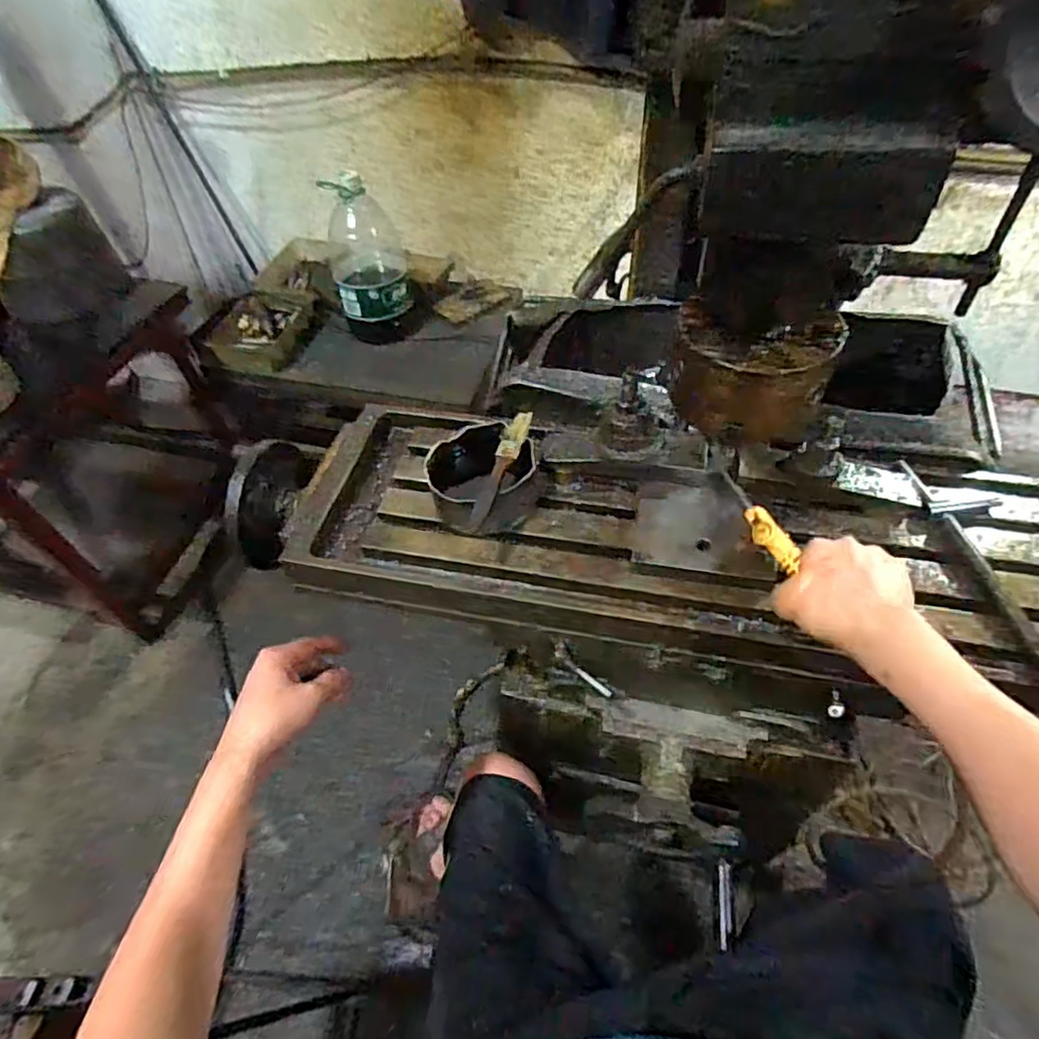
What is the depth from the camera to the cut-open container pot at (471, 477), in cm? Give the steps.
Opposite edges: (425, 480), (540, 481)
True size parallel to the image plane ≈ 11.5 cm
Size in pixels = √((540 - 425)² + (481 - 480)²) = 115 px
Focal length ≈ 620 px
Depth = focal length × true size / size in pixels = 620 × 11.5 / 115 = 62.0 cm
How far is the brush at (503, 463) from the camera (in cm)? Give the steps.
Opposite edges: (528, 411), (470, 530)
True size parallel to the image plane ≈ 12.7 cm
Size in pixels = √((528 - 470)² + (530 - 411)²) = 132 px
Depth = focal length × true size / size in pixels = 620 × 12.7 / 132 = 59.7 cm
